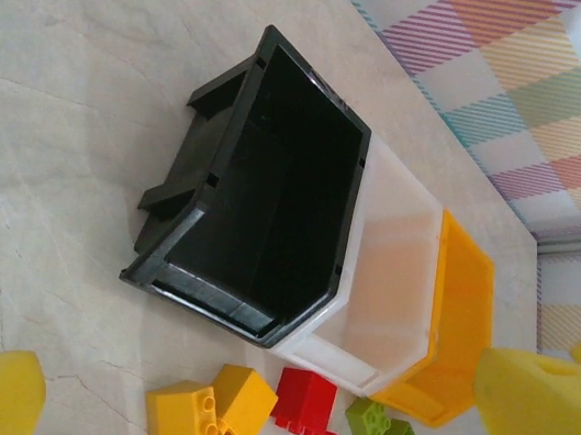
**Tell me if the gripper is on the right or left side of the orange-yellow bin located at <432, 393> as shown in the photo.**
left

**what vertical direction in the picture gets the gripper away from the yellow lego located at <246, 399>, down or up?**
up

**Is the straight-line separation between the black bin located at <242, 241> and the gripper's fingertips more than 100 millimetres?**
yes

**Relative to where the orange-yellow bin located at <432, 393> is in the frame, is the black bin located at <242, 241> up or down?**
up

